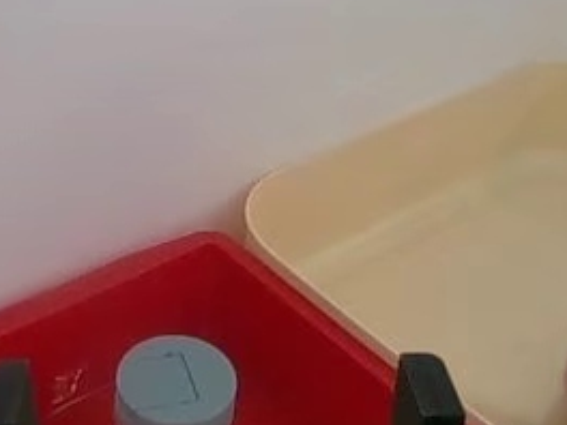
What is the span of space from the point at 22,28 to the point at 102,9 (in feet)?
0.118

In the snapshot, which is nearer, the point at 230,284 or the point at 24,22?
the point at 24,22

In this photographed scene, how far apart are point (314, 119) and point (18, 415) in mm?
343

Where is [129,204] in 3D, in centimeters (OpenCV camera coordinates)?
(-7.5, -0.4, 41.1)

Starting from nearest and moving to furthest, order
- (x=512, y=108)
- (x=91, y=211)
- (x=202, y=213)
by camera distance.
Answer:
(x=91, y=211) < (x=202, y=213) < (x=512, y=108)

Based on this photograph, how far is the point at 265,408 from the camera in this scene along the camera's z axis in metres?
0.422

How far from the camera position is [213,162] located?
0.437 meters

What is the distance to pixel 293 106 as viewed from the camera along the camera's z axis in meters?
0.459

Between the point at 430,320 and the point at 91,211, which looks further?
the point at 430,320

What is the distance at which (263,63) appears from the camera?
0.426m

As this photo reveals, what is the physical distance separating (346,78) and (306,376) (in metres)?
0.172

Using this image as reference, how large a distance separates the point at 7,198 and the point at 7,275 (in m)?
0.041

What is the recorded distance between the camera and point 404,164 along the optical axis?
1.809 feet

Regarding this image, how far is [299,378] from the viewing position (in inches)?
15.82

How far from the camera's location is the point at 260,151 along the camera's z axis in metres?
0.460

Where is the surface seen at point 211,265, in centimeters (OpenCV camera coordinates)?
(-3.7, 2.7, 43.1)

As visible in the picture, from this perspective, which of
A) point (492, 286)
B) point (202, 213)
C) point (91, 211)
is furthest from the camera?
point (492, 286)

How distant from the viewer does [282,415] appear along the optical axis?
1.366 ft

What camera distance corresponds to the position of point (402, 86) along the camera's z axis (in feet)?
1.706

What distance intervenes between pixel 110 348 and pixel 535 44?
1.196ft

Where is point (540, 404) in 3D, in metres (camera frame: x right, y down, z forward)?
(0.137, 0.104, 0.463)

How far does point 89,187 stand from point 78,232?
25mm
